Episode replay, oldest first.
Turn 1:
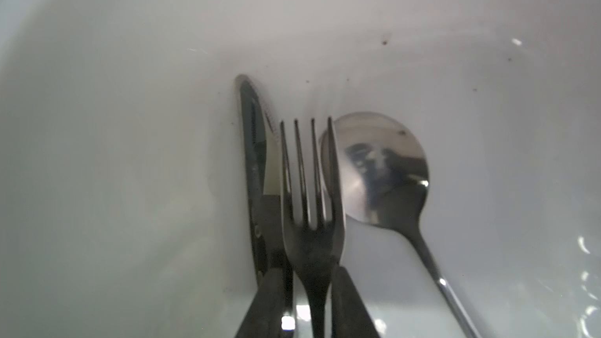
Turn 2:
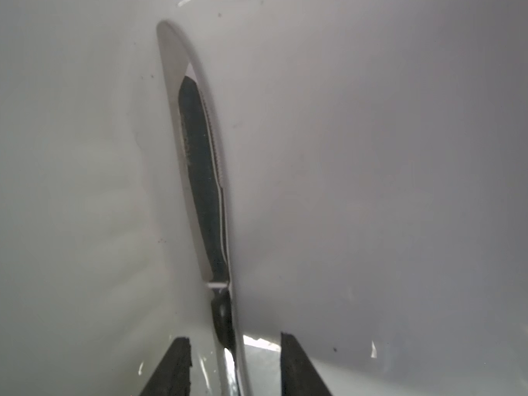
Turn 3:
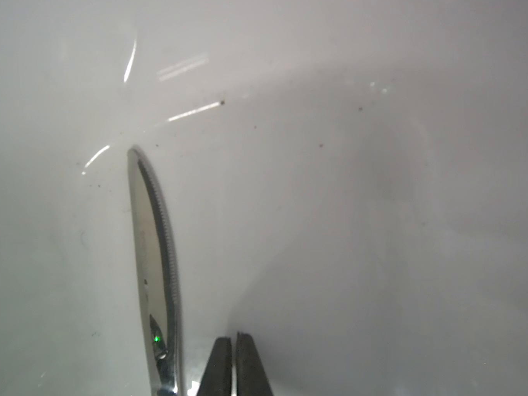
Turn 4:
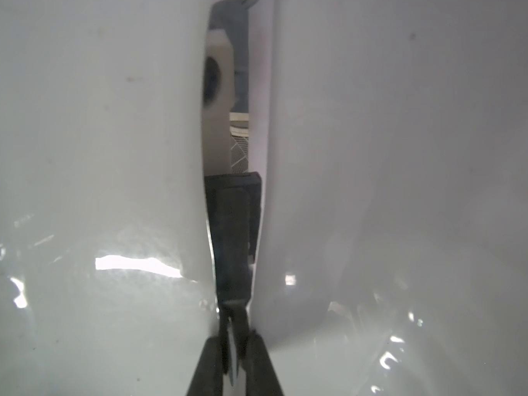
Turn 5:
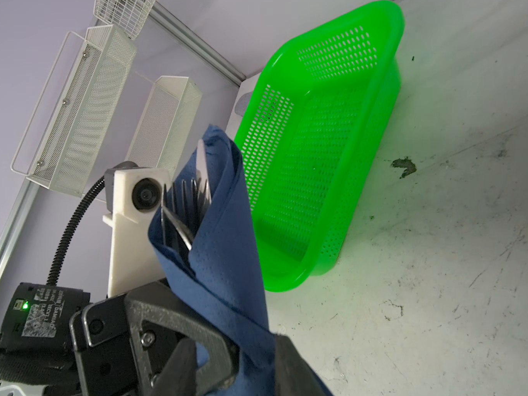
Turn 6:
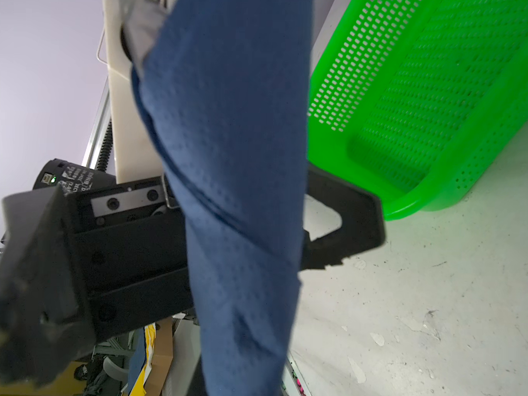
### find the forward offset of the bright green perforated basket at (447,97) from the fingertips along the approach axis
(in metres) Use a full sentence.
Along where the gripper points, the separation between its tips and the bright green perforated basket at (447,97) is 0.263m.

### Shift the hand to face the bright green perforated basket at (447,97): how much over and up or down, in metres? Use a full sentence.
Pointing the fingers straight at the bright green perforated basket at (447,97) calls for a shift of 0.260m to the right and 0.053m up.

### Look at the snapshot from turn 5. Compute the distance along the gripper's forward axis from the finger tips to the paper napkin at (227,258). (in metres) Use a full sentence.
The approach depth from the fingertips to the paper napkin at (227,258) is about 0.022m.

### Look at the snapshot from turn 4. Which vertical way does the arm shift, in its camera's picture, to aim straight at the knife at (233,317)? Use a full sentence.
In image space, the end effector points at the knife at (233,317) after moving up.

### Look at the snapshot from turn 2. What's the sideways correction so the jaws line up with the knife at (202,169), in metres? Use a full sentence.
The side offset from the fingertips to the knife at (202,169) works out to 0.010m to the left.

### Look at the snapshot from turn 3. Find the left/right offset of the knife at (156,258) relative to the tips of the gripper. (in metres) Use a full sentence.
Measured sideways from the fingers, the position of the knife at (156,258) is 0.029m to the left.

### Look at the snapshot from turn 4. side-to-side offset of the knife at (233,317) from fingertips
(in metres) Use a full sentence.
With respect to the gripper tips, the lateral displacement of the knife at (233,317) is 0.002m to the right.

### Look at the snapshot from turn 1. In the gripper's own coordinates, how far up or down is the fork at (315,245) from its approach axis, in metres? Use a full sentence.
Relative to where the jaws point in the wrist view, the fork at (315,245) is 0.015m up.

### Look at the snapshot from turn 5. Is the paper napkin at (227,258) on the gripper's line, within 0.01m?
No

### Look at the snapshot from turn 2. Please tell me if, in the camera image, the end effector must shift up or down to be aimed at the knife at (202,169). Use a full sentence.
Aiming the end effector at the knife at (202,169) requires, in the camera image, a move up.

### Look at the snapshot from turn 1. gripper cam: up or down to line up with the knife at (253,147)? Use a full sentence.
The gripper, to aim squarely at the knife at (253,147), must move in the image up.

